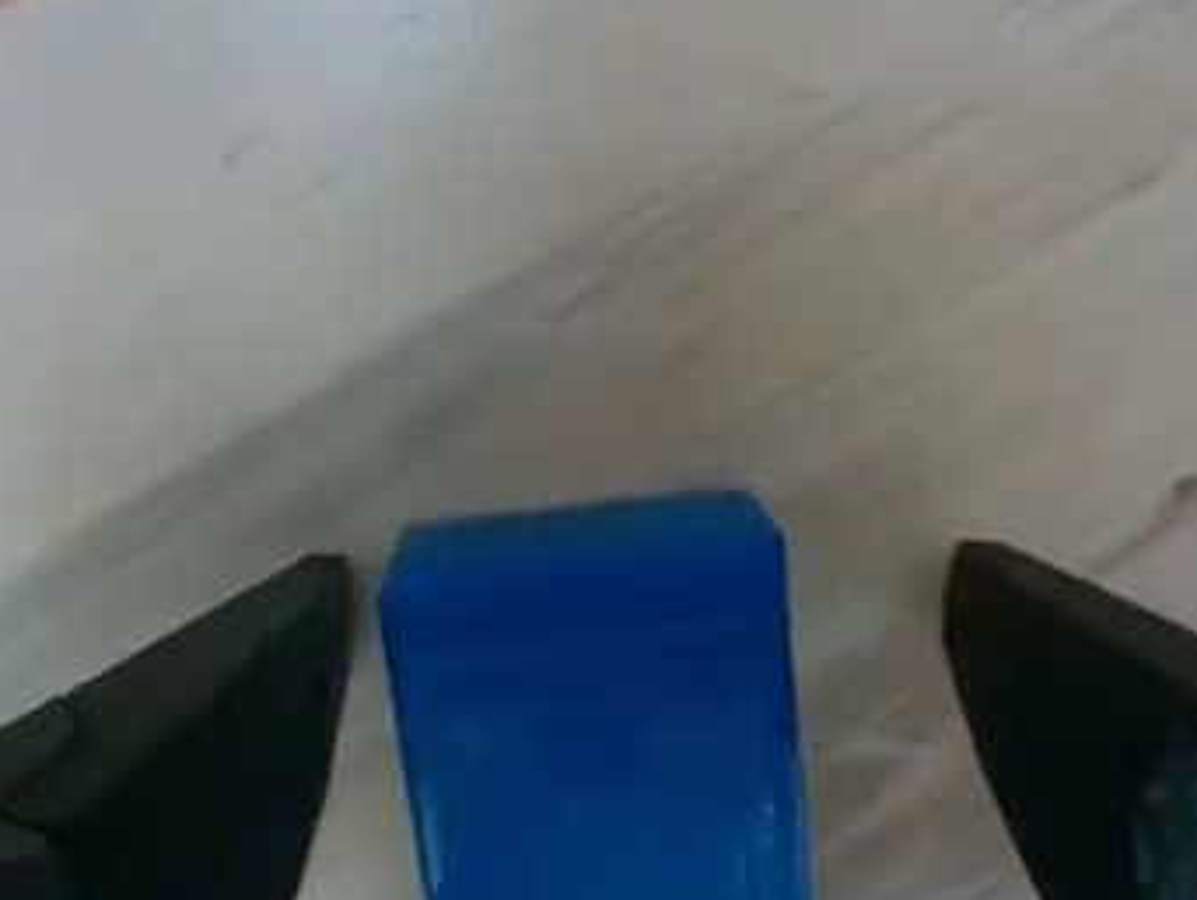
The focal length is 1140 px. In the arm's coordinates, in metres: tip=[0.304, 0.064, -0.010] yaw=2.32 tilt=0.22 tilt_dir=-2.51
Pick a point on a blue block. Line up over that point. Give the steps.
Blue block: at (586, 625)
Spot straight below the gripper: (661, 601)
Gap right in the picture: about -0.008 m
Gap up in the picture: about 0.003 m
Picture right, in the arm's axes = (cos(yaw), sin(yaw)) = (cos(2.32), sin(2.32)) = (-0.681, 0.732)
Picture up, in the arm's axes = (-sin(yaw), cos(yaw)) = (-0.732, -0.681)
Move = gap right * picture right + gap up * picture up = -0.008 * (-0.681, 0.732) + 0.003 * (-0.732, -0.681) = (0.003, -0.008) m
Target = tip + move = (0.304, 0.064) + (0.003, -0.008) = (0.307, 0.056) m
Distance to move = sqrt(0.003^2 + (-0.008)^2) = 0.009 m
Lined up before moving (within 0.02 m)? 0.009 < 0.02, so yes
